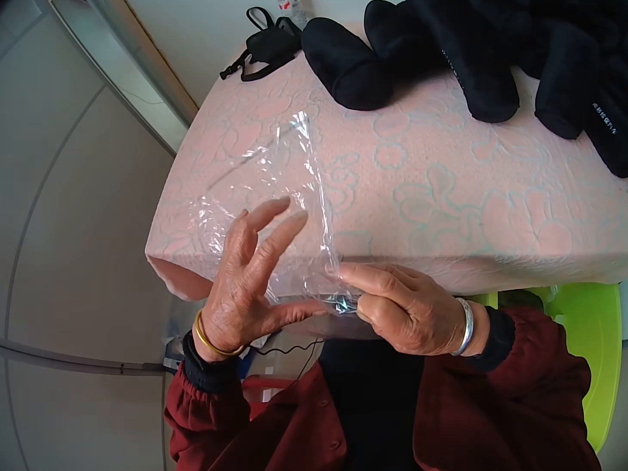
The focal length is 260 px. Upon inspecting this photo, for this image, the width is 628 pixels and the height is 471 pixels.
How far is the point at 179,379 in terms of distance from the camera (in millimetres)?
248

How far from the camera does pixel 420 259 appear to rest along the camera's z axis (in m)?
0.339

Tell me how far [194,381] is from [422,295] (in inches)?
9.99

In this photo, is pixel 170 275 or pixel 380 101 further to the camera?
pixel 170 275

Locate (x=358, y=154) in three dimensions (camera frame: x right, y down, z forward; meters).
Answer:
(0.073, -0.134, 0.419)

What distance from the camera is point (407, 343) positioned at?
0.189 metres

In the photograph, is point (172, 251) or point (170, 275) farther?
point (170, 275)

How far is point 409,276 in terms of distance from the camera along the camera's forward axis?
0.215m

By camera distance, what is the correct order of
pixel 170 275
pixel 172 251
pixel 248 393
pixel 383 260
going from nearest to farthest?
1. pixel 383 260
2. pixel 172 251
3. pixel 170 275
4. pixel 248 393

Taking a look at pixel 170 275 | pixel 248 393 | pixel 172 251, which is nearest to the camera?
pixel 172 251

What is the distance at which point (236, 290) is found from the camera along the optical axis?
0.214 metres

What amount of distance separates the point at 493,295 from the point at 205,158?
0.737 meters

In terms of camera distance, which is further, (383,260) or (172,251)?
(172,251)

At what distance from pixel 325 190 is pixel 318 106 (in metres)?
0.213

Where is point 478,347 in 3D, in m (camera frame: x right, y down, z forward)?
(0.164, 0.112, 0.209)

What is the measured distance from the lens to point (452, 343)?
20.8cm

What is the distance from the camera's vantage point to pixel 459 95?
1.411ft

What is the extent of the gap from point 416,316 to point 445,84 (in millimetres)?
514

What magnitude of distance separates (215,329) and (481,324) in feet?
0.858

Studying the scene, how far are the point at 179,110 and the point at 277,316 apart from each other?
1233mm

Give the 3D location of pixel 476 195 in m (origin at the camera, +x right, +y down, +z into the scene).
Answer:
(0.244, -0.062, 0.341)

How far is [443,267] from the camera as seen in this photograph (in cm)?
36.4

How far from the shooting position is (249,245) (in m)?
0.224
